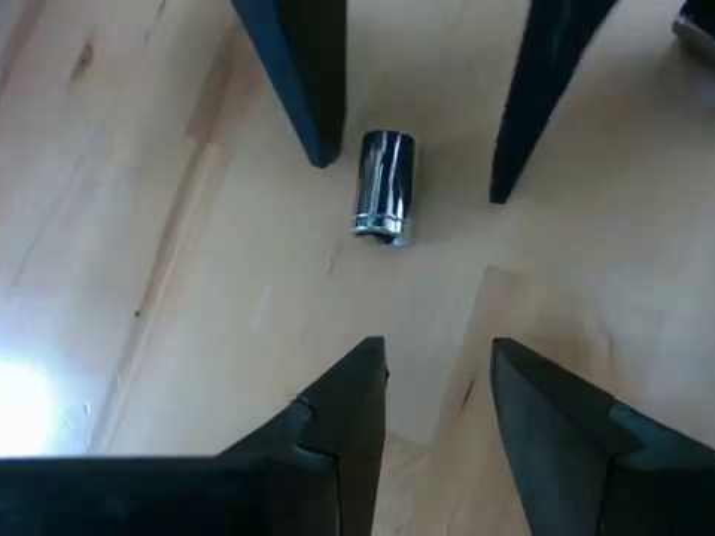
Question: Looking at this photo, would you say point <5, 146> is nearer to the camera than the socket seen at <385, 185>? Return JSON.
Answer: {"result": false}

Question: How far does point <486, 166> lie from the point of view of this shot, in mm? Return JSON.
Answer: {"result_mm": 129}

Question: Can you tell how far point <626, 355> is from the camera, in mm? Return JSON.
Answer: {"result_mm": 107}

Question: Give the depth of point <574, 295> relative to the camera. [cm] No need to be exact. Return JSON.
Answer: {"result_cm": 11}

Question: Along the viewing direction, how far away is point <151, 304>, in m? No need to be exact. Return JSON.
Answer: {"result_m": 0.16}

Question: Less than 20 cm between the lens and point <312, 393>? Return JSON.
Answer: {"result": true}

